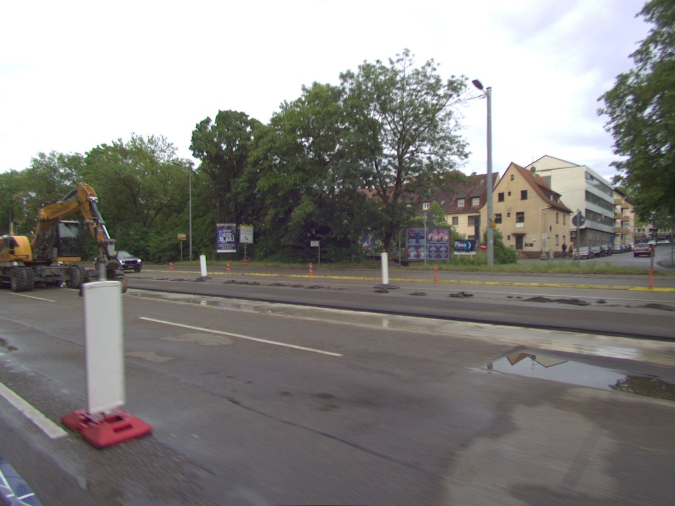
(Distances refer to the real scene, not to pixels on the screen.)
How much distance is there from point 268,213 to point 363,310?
103ft

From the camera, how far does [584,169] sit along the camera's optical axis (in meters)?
70.3

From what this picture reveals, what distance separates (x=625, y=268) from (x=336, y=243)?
2177 cm

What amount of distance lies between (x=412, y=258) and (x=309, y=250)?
853 centimetres

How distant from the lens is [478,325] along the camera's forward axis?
28.1 ft

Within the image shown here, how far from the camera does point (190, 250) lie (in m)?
42.4

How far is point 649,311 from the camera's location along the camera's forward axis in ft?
30.1

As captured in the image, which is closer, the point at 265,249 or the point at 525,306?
the point at 525,306

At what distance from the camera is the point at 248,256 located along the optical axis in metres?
42.2

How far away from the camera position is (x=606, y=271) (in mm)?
19502

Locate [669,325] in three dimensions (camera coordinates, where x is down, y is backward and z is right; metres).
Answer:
(1.24, -7.57, 5.82)

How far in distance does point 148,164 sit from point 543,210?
50.2 m

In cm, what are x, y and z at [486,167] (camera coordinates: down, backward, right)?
(-472, -2420, 847)

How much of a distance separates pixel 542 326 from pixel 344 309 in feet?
15.4

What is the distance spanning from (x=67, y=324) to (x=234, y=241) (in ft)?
99.4

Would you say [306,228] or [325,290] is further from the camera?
[306,228]

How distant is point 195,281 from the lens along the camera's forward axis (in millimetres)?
23074

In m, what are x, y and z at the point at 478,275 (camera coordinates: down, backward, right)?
(1.17, -22.34, 7.39)

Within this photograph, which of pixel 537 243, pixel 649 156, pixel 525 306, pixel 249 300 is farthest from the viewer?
pixel 537 243

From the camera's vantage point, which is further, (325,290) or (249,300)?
(325,290)

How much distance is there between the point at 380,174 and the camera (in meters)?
29.0

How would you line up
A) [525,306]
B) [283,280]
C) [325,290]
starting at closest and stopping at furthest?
[525,306], [325,290], [283,280]

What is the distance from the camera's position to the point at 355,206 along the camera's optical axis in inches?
1432
